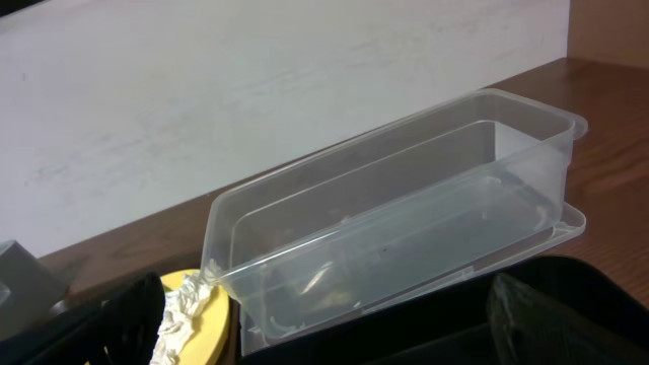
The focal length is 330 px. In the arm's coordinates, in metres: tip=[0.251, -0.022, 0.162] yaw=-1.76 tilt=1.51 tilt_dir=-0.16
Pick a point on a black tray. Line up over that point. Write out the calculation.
Black tray: at (426, 335)
Where the gripper would land: below the picture
Gap right in the picture ~ 0.021 m
Gap up in the picture ~ 0.097 m
Picture right, in the arm's axes = (cos(yaw), sin(yaw)) = (cos(-1.76), sin(-1.76)) = (-0.188, -0.982)
Picture up, in the arm's axes = (-sin(yaw), cos(yaw)) = (0.982, -0.188)
Move = gap right * picture right + gap up * picture up = 0.021 * (-0.188, -0.982) + 0.097 * (0.982, -0.188) = (0.091, -0.039) m
New position = tip + move = (0.251, -0.022) + (0.091, -0.039) = (0.342, -0.061) m
Distance to move = sqrt(0.091**2 + (-0.039)**2) = 0.099 m
Lined up before the move (within 0.02 m)? 0.099 >= 0.02, so no
